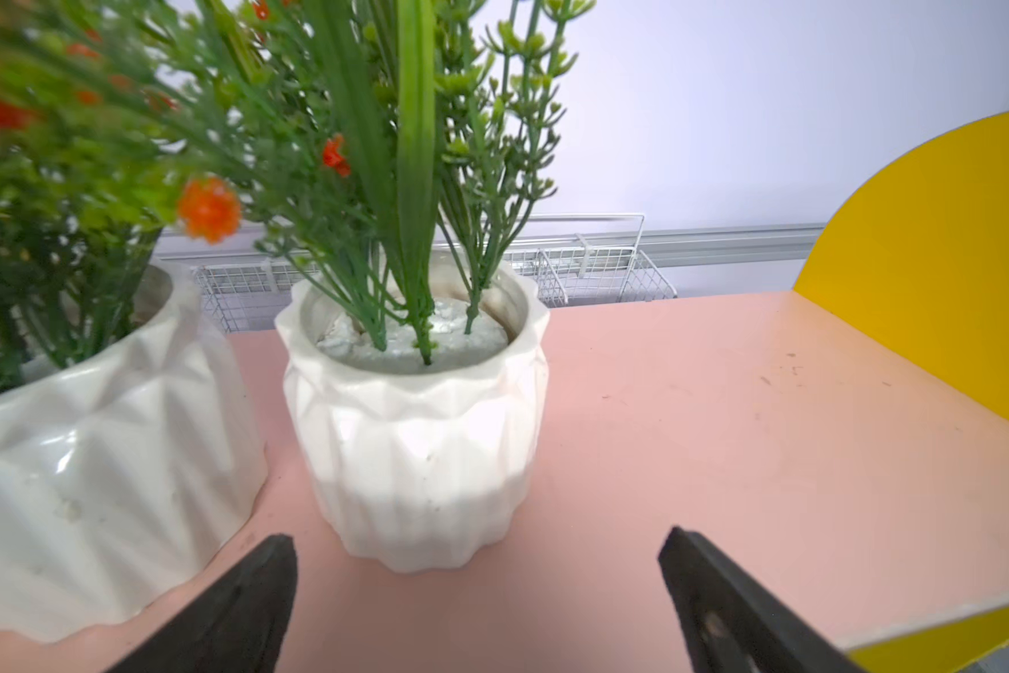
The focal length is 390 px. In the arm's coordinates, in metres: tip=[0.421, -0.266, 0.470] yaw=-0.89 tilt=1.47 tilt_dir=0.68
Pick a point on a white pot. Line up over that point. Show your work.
White pot: at (93, 478)
Going straight down, the gripper lands at: (468, 645)
Gap right in the image ≈ -0.098 m
Gap up in the image ≈ 0.012 m
Image right, in the arm's axes = (cos(yaw), sin(yaw)) = (cos(-0.89), sin(-0.89)) = (0.629, -0.777)
Image up, in the arm's axes = (-sin(yaw), cos(yaw)) = (0.777, 0.629)
Move = gap right * image right + gap up * image up = -0.098 * (0.629, -0.777) + 0.012 * (0.777, 0.629) = (-0.052, 0.084) m
New position = tip + move = (0.421, -0.266) + (-0.052, 0.084) = (0.369, -0.182) m
Length of the move = sqrt((-0.052)^2 + 0.084^2) = 0.099 m
Lined up to begin with (within 0.02 m)? 0.099 >= 0.02, so no
